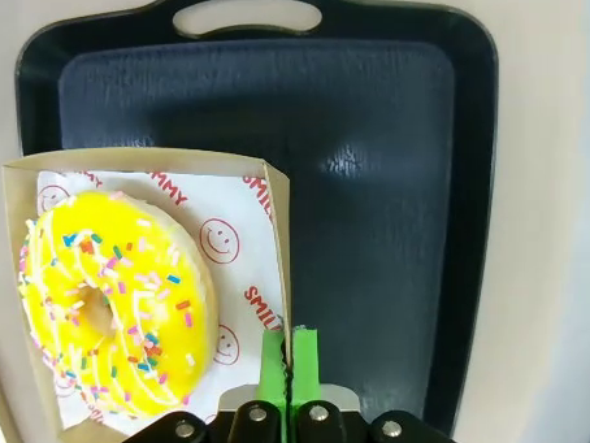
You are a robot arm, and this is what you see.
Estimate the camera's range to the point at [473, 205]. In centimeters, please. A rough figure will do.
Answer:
28 cm
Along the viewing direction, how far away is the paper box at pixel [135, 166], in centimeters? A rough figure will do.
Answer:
16 cm
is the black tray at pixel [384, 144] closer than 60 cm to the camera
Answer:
yes
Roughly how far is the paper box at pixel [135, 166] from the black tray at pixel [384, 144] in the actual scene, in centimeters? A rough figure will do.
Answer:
17 cm
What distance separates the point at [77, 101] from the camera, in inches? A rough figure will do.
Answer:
11 in
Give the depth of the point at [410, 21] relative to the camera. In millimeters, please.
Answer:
250 mm
